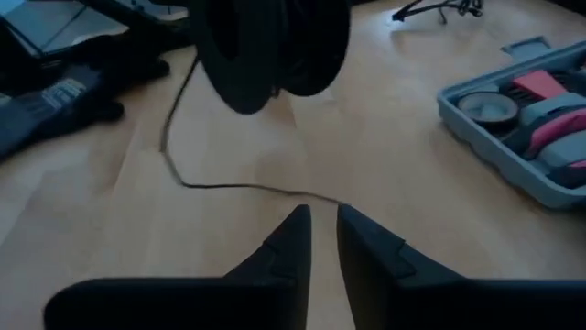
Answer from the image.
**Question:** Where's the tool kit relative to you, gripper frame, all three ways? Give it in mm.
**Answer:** 150 right, 18 up, 121 forward

